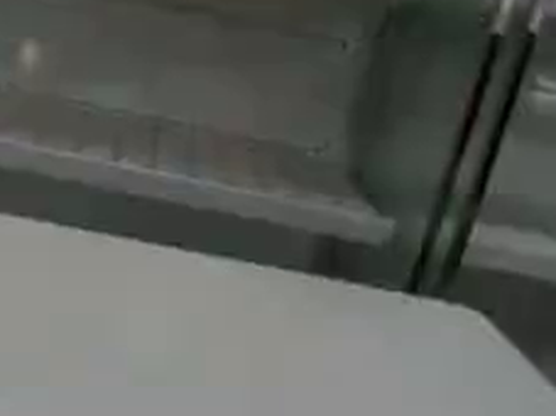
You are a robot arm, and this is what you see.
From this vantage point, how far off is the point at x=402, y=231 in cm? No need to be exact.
approx. 123 cm

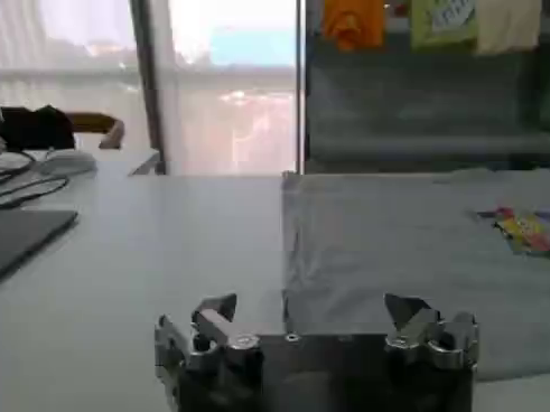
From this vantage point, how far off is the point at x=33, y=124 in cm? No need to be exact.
approx. 156 cm

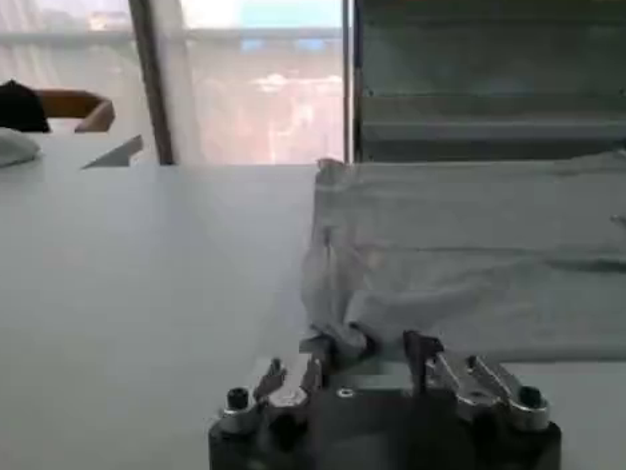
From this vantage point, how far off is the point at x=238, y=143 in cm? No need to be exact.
approx. 170 cm

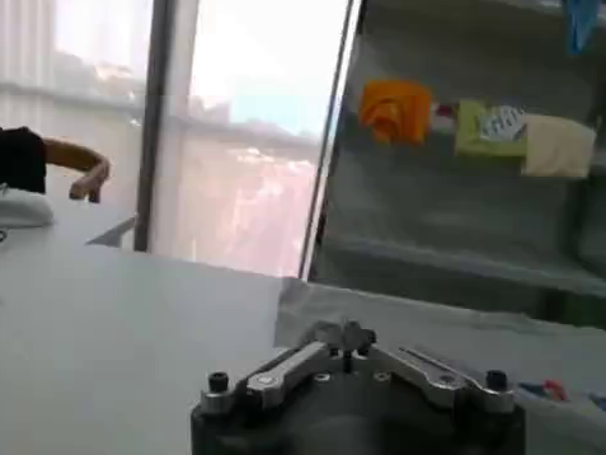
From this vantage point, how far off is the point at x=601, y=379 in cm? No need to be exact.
approx. 49 cm

